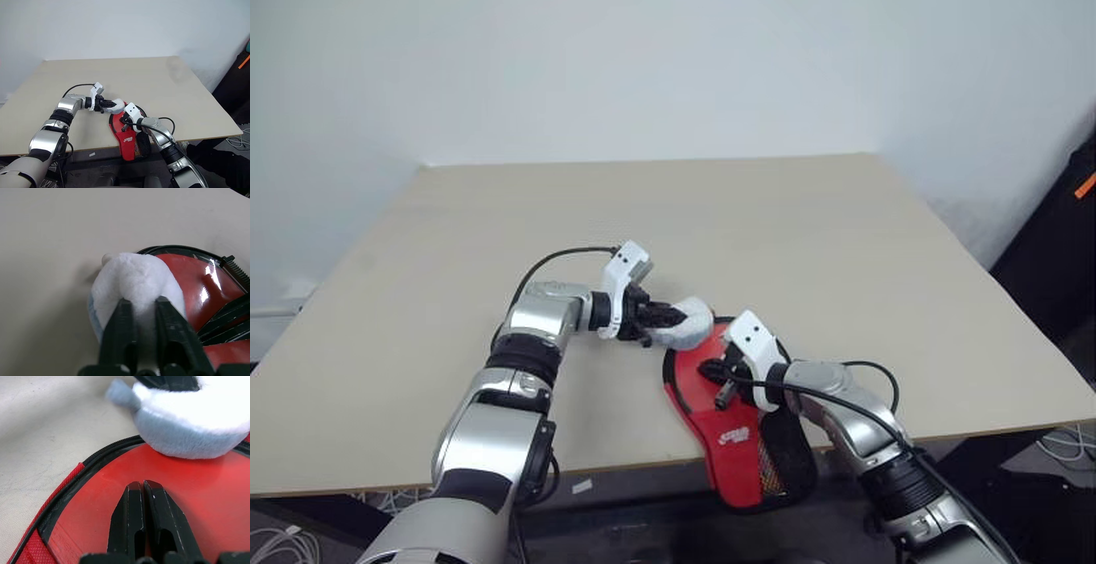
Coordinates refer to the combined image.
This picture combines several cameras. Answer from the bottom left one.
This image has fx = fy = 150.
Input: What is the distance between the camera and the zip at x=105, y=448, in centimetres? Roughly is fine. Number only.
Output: 12
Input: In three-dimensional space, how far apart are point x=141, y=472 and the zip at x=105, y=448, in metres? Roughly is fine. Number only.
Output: 0.03
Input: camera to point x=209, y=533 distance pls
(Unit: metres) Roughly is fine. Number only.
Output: 0.08
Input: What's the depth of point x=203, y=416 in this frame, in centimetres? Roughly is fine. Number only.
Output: 9
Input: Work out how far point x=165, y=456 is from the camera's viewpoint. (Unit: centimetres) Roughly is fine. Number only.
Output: 12
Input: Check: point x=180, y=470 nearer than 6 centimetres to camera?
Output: no
